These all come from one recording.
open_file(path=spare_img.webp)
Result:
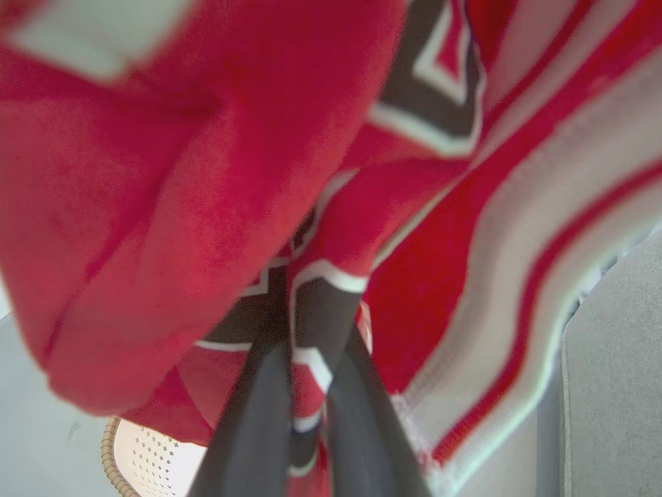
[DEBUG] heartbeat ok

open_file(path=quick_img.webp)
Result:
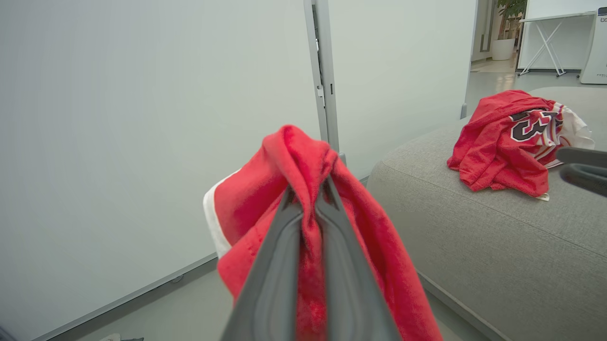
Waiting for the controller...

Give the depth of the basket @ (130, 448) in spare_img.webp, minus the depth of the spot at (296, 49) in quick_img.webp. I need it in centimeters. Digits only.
-34.0
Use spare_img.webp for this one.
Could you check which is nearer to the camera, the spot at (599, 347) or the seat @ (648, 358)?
seat @ (648, 358)
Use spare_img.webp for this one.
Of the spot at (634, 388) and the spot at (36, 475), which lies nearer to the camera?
spot at (634, 388)
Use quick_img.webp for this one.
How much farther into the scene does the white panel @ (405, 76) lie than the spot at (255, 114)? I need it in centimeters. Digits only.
28.9
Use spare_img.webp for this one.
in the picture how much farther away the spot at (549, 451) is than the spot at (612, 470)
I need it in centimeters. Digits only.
18.5
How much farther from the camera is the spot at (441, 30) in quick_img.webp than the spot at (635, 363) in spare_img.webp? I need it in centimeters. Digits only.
69.8
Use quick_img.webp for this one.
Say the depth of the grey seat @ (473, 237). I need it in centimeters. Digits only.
38.5
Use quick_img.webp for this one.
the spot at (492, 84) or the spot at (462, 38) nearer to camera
spot at (462, 38)
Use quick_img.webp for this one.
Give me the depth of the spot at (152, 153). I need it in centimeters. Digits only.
55.4
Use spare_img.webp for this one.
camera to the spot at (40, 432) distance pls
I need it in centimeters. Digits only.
47.4
